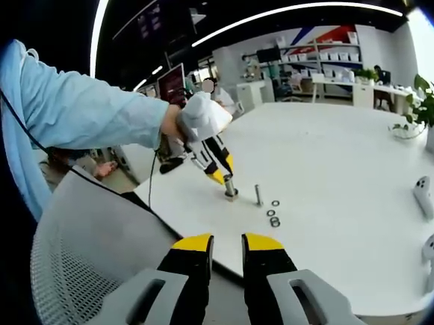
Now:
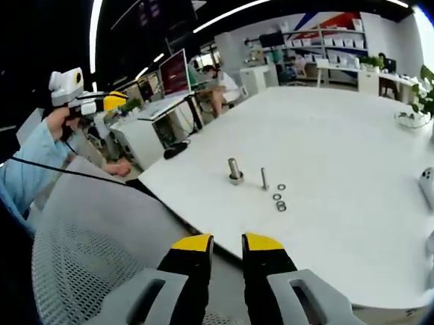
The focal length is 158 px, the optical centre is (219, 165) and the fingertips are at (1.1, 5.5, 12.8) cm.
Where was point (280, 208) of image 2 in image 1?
[274, 224]
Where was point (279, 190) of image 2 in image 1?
[272, 206]
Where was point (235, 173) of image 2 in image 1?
[231, 191]
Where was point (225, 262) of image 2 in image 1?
[223, 278]
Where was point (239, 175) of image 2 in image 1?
[234, 192]
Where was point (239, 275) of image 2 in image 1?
[238, 291]
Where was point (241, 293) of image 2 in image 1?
[240, 304]
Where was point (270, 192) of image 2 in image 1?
[264, 208]
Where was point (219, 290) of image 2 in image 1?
[218, 305]
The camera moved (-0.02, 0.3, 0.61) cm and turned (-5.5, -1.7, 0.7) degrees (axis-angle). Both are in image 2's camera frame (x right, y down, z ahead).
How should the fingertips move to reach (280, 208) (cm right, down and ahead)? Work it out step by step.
In image 1: (274, 224)
Lens distortion: small
With the camera's turn undone = (274, 224) rotated by (5.5, 1.7, -0.7) degrees = (278, 207)
Parallax in x = 278 - 280 = -2 px, too small to triangulate
Estimated depth ≈ 29.6 cm
Right of the camera ≈ 12.3 cm
Down from the camera ≈ 8.8 cm
Offset = (right, down, depth) - fingertips = (12.3, 8.8, 29.6) - (1.1, 5.5, 12.8) = (11.2, 3.3, 16.8) cm
Would the fingertips close on that exact spot? no
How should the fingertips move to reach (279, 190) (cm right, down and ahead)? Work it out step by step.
In image 1: (272, 206)
Lens distortion: small
With the camera's turn undone = (272, 206) rotated by (5.5, 1.7, -0.7) degrees = (277, 190)
Parallax in x = 277 - 279 = -2 px, too small to triangulate
Estimated depth ≈ 33.4 cm
Right of the camera ≈ 13.3 cm
Down from the camera ≈ 5.6 cm
Offset = (right, down, depth) - fingertips = (13.3, 5.6, 33.4) - (1.1, 5.5, 12.8) = (12.2, 0.1, 20.6) cm
Would the fingertips close on that exact spot? no
